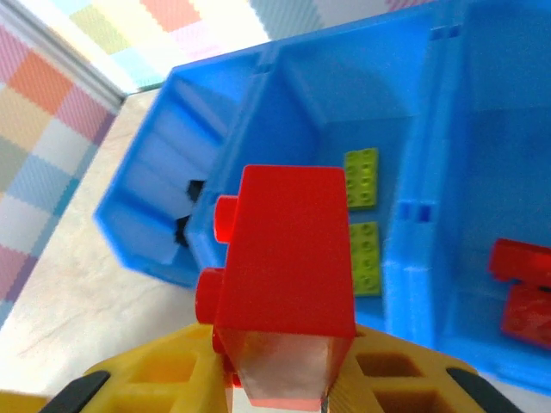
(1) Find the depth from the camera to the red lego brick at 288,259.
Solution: That's 5.1 centimeters.
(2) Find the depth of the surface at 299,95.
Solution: That's 34.5 centimeters.
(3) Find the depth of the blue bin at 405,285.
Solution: That's 17.5 centimeters.
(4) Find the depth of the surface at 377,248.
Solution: That's 28.5 centimeters.
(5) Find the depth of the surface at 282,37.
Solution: That's 50.1 centimeters.
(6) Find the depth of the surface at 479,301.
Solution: That's 23.9 centimeters.
